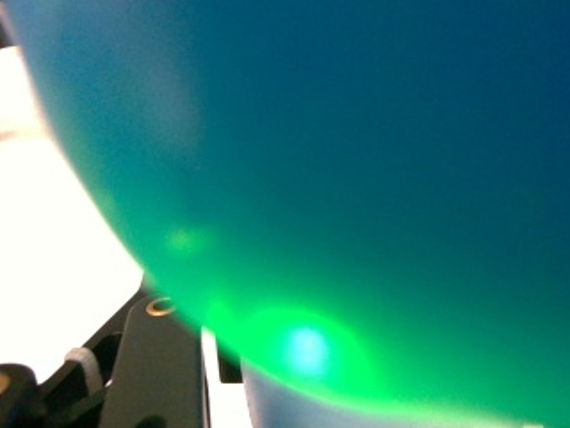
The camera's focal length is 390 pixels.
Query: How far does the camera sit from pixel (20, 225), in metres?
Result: 0.280 metres
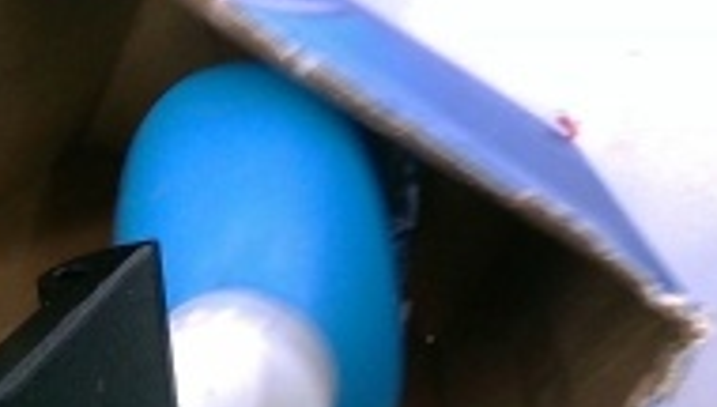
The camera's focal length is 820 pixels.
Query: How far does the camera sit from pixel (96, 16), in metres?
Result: 0.255 metres
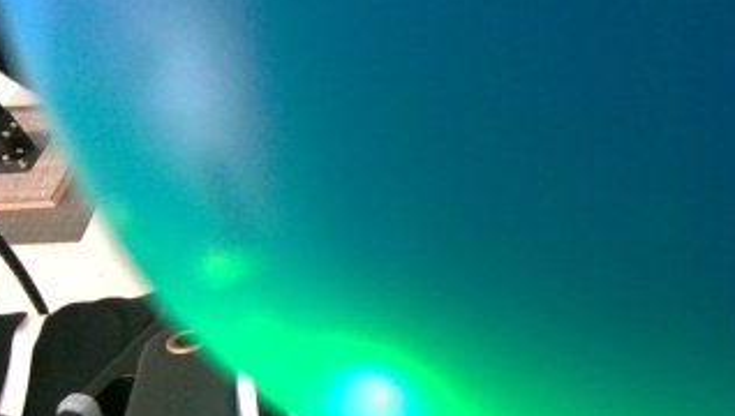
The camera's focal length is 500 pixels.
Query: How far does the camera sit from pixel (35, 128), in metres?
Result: 1.560 metres
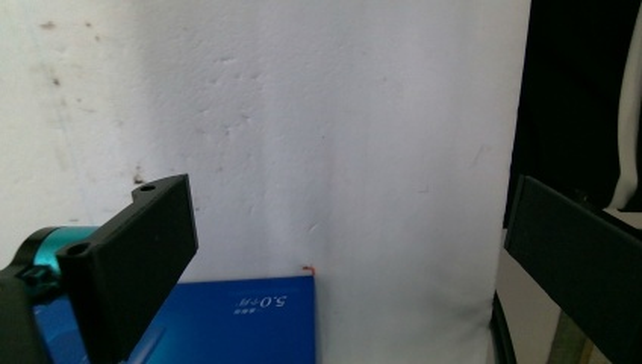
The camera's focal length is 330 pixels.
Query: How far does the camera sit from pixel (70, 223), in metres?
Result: 0.230 metres
